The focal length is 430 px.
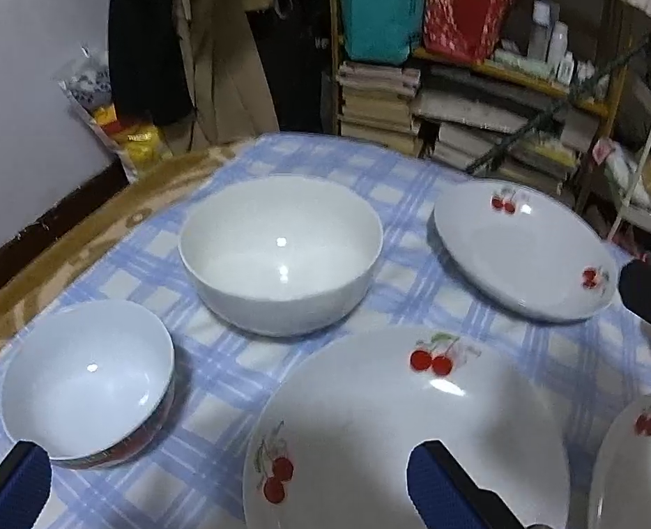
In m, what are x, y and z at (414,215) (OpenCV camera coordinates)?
(0.086, -0.048, 0.405)

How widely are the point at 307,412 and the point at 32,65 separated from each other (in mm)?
1046

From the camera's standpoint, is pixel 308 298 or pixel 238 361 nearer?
pixel 308 298

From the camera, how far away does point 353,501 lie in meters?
0.212

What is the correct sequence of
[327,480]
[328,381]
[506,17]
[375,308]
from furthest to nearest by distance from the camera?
[506,17]
[375,308]
[328,381]
[327,480]

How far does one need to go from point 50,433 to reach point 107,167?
1.099 metres

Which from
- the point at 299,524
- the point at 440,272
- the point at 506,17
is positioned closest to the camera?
the point at 299,524

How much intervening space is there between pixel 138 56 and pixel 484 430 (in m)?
0.959

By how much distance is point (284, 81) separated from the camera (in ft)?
3.408

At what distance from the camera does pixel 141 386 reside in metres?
0.254

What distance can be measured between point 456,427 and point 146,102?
3.113 feet

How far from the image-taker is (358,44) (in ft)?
2.926

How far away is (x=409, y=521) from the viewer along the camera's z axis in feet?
0.666

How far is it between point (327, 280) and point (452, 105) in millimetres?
834

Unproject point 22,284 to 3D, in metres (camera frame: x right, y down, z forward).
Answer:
(-0.363, 0.014, 0.429)

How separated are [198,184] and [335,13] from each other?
678 mm

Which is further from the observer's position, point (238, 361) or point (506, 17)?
point (506, 17)

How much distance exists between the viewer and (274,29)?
0.969 m

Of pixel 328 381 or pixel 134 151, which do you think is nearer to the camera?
pixel 328 381

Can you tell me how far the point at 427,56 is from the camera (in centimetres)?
89.0

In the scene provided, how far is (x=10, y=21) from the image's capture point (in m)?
0.685

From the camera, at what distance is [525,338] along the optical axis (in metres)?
0.301

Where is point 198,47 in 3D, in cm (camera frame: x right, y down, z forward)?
(-26.6, -52.1, 89.2)
